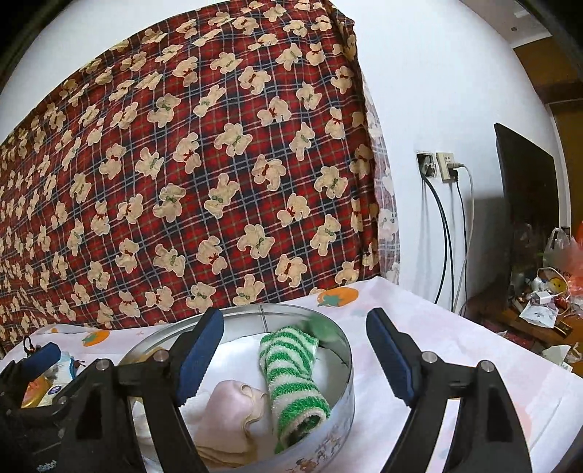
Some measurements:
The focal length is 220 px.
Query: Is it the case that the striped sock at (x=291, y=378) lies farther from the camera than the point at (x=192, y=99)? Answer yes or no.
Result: no
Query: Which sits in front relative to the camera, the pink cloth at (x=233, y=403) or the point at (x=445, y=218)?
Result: the pink cloth at (x=233, y=403)
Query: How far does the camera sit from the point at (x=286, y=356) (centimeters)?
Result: 19.8 cm
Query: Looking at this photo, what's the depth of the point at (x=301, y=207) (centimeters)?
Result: 46.2 cm
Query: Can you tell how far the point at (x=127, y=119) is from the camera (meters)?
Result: 0.313 m
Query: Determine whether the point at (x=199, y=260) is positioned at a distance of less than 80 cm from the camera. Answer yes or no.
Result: yes
